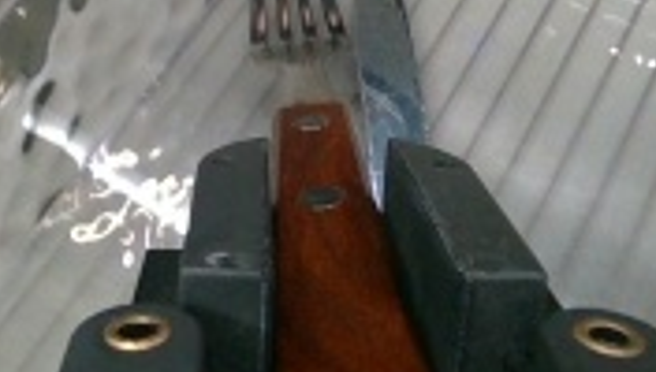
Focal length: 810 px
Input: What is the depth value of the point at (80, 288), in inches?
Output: Around 7.2 inches.
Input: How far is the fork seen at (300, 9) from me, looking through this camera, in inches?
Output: I'd estimate 8.5 inches.
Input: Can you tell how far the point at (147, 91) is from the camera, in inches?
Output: That's 8.0 inches.
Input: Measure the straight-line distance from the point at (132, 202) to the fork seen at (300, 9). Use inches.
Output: It's about 2.7 inches.
